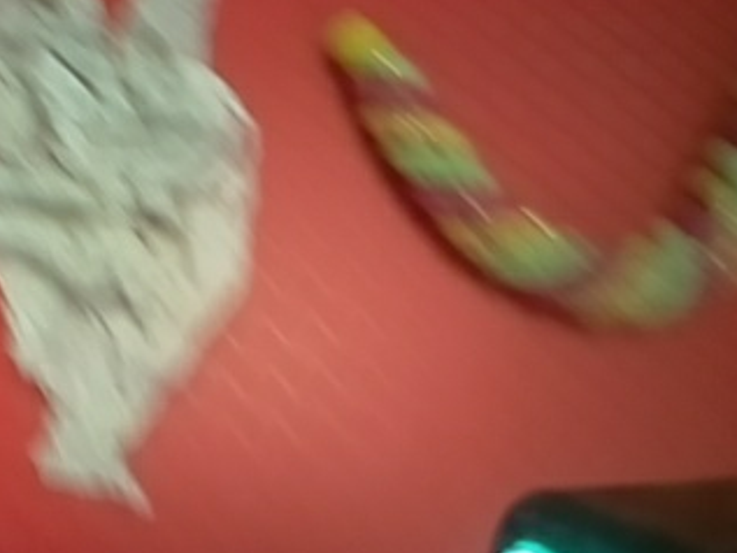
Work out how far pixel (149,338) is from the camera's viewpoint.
Pixel (149,338) sits about 180 millimetres away.
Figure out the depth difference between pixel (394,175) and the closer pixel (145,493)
It's 29 millimetres farther away.
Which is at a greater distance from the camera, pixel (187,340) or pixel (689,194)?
It's pixel (689,194).
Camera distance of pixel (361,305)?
Approximately 196 millimetres.
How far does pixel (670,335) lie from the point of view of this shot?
It's 213 millimetres away.
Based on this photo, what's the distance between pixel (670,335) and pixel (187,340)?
approx 125 millimetres
